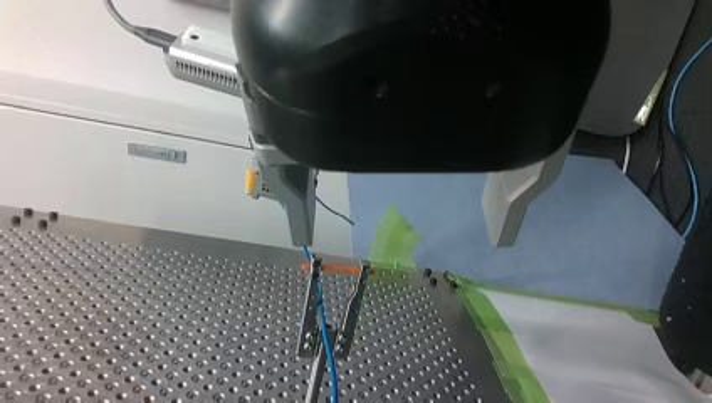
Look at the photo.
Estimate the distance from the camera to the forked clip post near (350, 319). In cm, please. 29.7 centimeters.
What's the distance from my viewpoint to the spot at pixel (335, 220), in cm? 105.3 centimeters.
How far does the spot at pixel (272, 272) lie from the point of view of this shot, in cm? 62.9 centimeters.
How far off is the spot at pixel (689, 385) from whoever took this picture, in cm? 64.7 centimeters.
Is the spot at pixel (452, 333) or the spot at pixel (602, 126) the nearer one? The spot at pixel (452, 333).
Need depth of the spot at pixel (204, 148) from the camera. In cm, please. 109.6 centimeters.
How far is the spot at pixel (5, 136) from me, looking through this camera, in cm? 103.6 centimeters.
